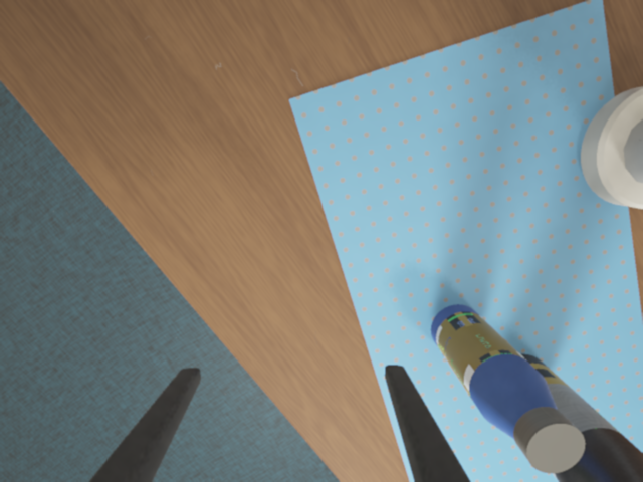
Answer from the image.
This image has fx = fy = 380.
the spot at <18, 45> depth (from camera) (centimeters): 27
range offset the spot at <336, 179> behind the bottle at <506, 389> (centimeters): 7
sensor-to-spot at <48, 198> distance (centimeters): 98
the spot at <493, 7> depth value (centimeters): 27
the spot at <612, 465> distance from lens (centimeters): 22
the bottle at <506, 389> → the spot at <48, 198> length (centimeters): 113
